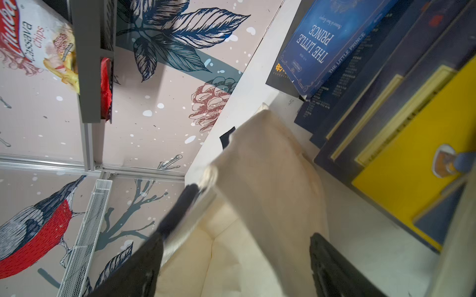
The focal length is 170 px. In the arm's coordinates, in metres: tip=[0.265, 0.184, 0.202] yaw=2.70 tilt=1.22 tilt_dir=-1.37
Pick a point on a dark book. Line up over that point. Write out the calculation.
Dark book: pixel (430, 25)
Where the gripper would land: (382, 232)
Offset right in the image ≈ 0.096 m
Offset up in the image ≈ 0.150 m
Image right, in the arm's axes = (cos(yaw), sin(yaw)) = (cos(2.70), sin(2.70)) = (-0.904, 0.427)
Image up, in the arm's axes = (-sin(yaw), cos(yaw)) = (-0.427, -0.904)
Move = offset right × image right + offset up × image up = 0.096 × (-0.904, 0.427) + 0.150 × (-0.427, -0.904) = (-0.151, -0.095) m
New position = tip + move = (0.265, 0.184) + (-0.151, -0.095) = (0.114, 0.089) m
Length of the move = √((-0.151)² + (-0.095)²) = 0.178 m
Lined up before moving (within 0.02 m)? 0.178 ≥ 0.02, so no
